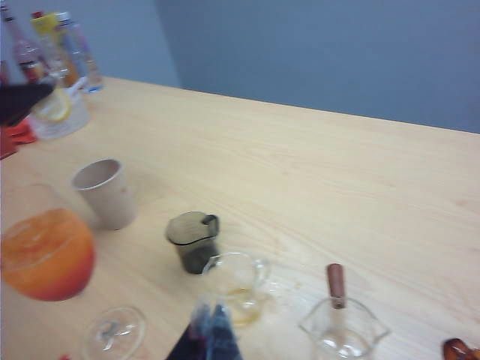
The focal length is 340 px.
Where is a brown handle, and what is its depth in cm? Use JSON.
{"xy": [336, 283], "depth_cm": 34.9}
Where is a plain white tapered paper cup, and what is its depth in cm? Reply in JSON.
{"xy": [106, 192], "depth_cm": 49.3}
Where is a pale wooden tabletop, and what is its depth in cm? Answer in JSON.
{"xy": [322, 181], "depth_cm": 55.3}
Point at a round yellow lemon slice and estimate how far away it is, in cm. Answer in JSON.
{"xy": [55, 109], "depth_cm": 44.6}
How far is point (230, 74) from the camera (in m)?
2.15
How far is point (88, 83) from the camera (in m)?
1.06
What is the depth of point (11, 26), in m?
1.04
